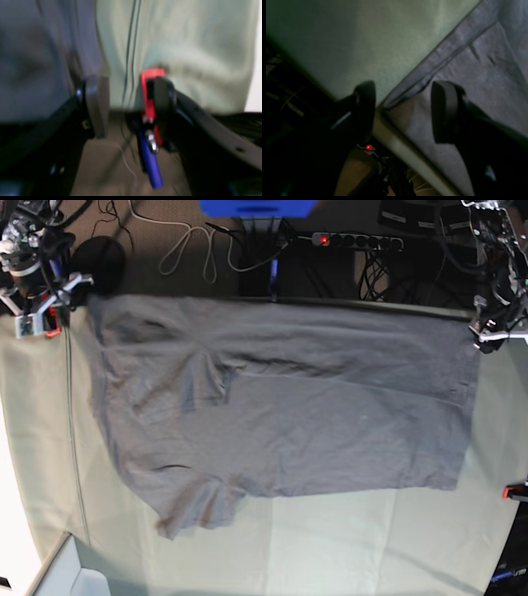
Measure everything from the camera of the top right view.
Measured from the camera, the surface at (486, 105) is 16.6 cm away.
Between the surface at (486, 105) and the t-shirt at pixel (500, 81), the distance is 3.4 cm.
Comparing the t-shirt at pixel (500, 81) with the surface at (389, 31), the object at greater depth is the t-shirt at pixel (500, 81).
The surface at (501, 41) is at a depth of 17.0 cm.
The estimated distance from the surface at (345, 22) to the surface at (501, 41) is 17.4 cm.
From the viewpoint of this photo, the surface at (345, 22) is 13.6 cm away.
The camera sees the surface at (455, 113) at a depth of 8.0 cm.
